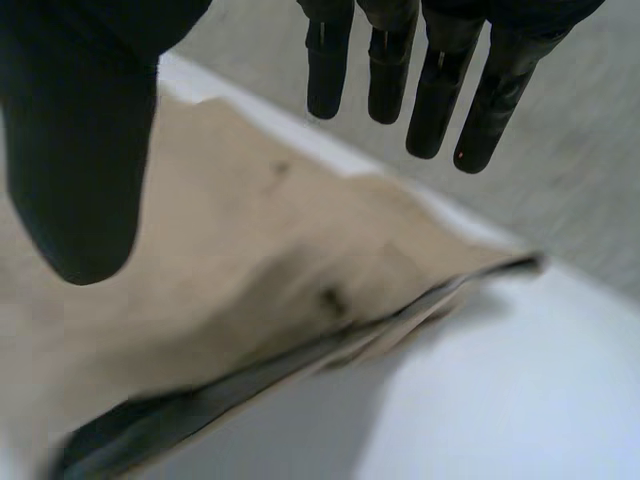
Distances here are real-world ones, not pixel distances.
The point at (614,223) and the point at (619,205) are 2.6 cm apart.
The point at (533,196) lies at roughly 58.4 cm from the camera.
The straight-line distance between the point at (530,357) and the point at (492,285) is 10.8 cm.
The point at (614,223) is at a depth of 55.2 cm.
